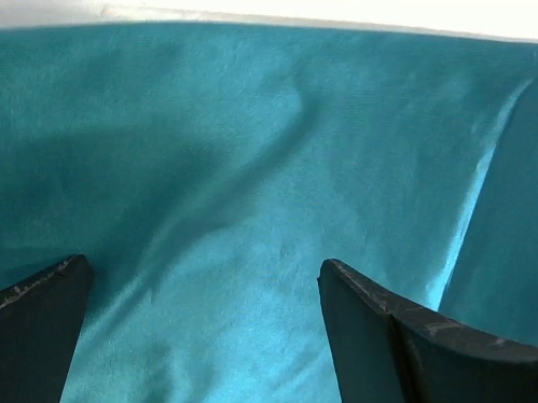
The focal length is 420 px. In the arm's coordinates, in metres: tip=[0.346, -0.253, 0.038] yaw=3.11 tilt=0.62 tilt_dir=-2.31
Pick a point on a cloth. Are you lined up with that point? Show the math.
Cloth: at (209, 160)
Where the gripper would land if it went straight down: (182, 244)
Offset right in the image: about 0.011 m
Offset up in the image: about 0.033 m
Image right, in the arm's axes = (cos(yaw), sin(yaw)) = (cos(3.11), sin(3.11)) = (-1.000, 0.032)
Image up, in the arm's axes = (-sin(yaw), cos(yaw)) = (-0.032, -1.000)
Move = offset right * image right + offset up * image up = 0.011 * (-1.000, 0.032) + 0.033 * (-0.032, -1.000) = (-0.012, -0.033) m
Goal = tip + move = (0.346, -0.253) + (-0.012, -0.033) = (0.334, -0.286) m
Length of the move = sqrt((-0.012)^2 + (-0.033)^2) = 0.035 m
Lined up (within 0.02 m)? 0.035 >= 0.02, so no
